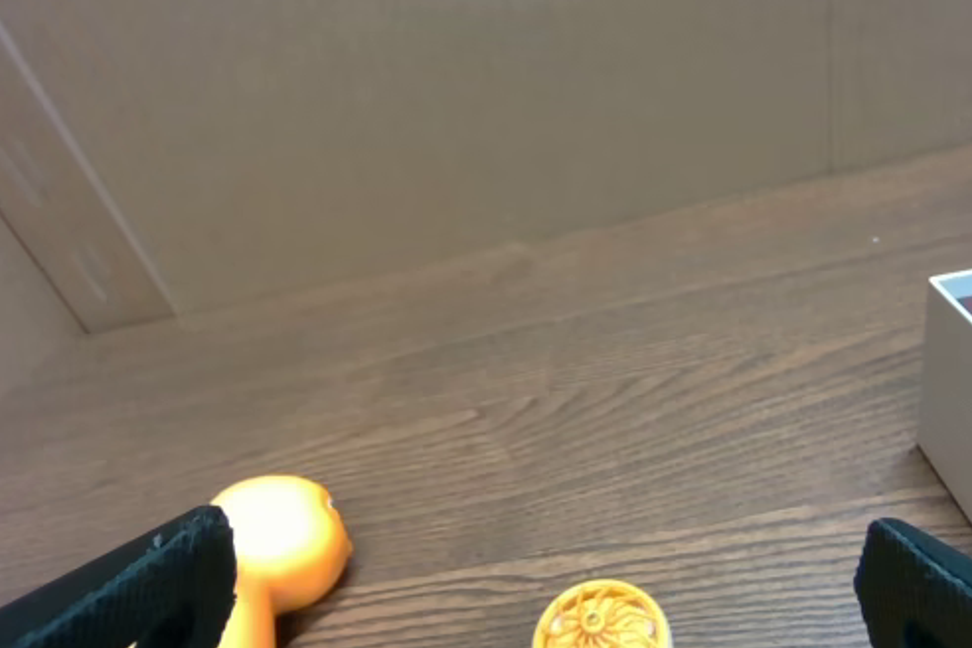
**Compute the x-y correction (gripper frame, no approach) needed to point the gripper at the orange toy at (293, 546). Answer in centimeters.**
Left 11.3 cm / down 14.5 cm

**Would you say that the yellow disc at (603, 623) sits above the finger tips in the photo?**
Nope

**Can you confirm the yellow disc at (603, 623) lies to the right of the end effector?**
Yep

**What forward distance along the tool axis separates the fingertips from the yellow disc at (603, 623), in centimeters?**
9.2 cm

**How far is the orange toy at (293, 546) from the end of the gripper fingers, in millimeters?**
229 mm

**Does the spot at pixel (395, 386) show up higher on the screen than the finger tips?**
Yep

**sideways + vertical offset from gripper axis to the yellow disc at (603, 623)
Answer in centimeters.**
Right 2.0 cm / down 13.7 cm

